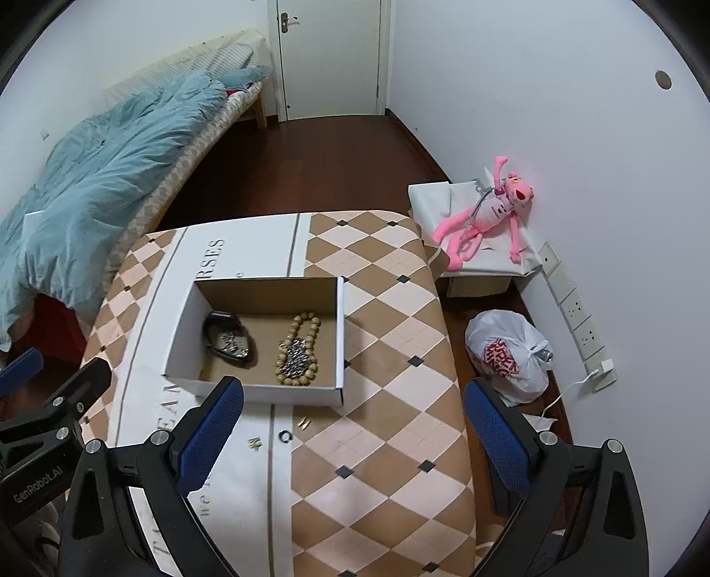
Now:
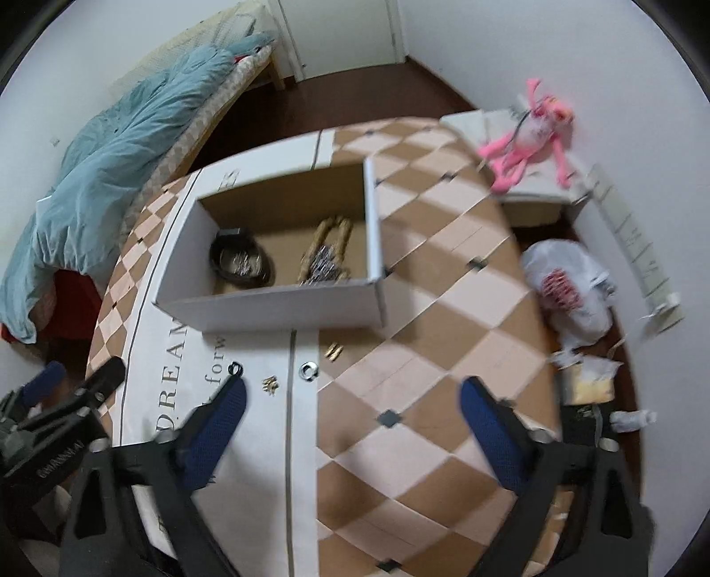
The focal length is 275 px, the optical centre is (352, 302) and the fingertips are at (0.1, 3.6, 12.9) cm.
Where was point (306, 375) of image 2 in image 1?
[283, 438]
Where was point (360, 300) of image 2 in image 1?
[326, 394]
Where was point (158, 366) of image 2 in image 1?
[152, 417]
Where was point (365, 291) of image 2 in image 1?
[332, 391]
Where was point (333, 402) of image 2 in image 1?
[303, 459]
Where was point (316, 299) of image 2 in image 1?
[293, 392]
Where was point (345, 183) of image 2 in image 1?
[319, 291]
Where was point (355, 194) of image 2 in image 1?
[326, 299]
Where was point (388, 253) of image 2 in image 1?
[348, 349]
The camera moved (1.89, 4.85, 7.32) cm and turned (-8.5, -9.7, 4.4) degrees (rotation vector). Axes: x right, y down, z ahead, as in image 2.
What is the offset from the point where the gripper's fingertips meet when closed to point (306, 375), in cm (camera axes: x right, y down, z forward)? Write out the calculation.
Match in image 1: (283, 438)
Lens distortion: too large to triangulate
Depth by eye: about 20.7 cm
Right of the camera: about -3.6 cm
Down from the camera: about 5.7 cm
Offset = (right, down, depth) - fingertips = (-3.6, 5.7, 20.7) - (0.1, 3.6, 12.9) = (-3.7, 2.1, 7.8) cm
Between the fingers? no
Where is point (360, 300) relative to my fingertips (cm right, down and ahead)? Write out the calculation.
Match in image 1: (326, 394)
Lens distortion: too large to triangulate
Depth by eye: about 17.0 cm
Right of the camera = (x - centre x) * depth / focal length = (360 - 352) * 17.0 / 275 = 0.5 cm
Down from the camera = (y - centre y) * depth / focal length = (300 - 302) * 17.0 / 275 = -0.1 cm
Offset = (right, down, depth) - fingertips = (0.5, -0.1, 17.0) - (0.1, 3.6, 12.9) = (0.4, -3.7, 4.1) cm
Between the fingers? no
